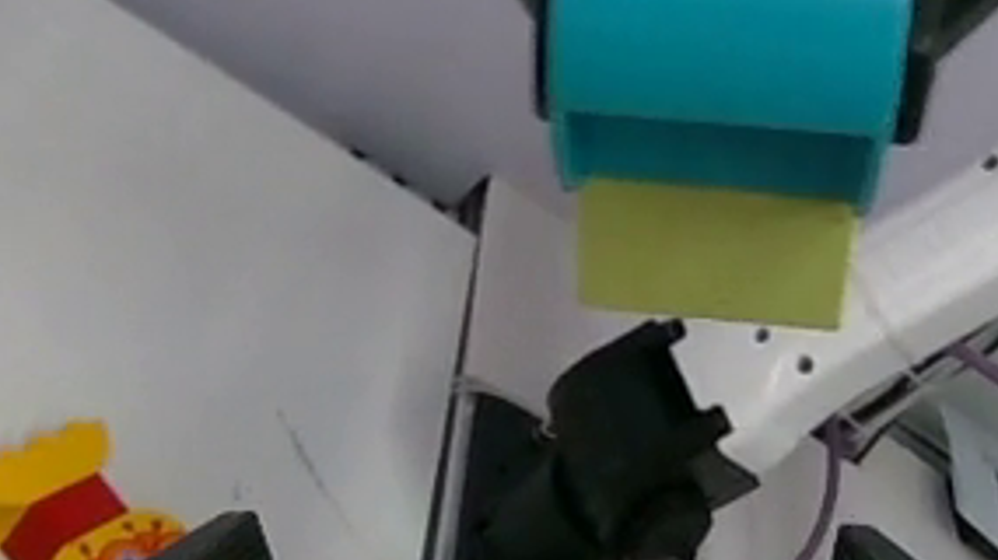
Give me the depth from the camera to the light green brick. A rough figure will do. The camera is separated from the light green brick by 16 cm.
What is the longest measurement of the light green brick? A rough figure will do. From one end to the other, the light green brick is roughly 3 cm.
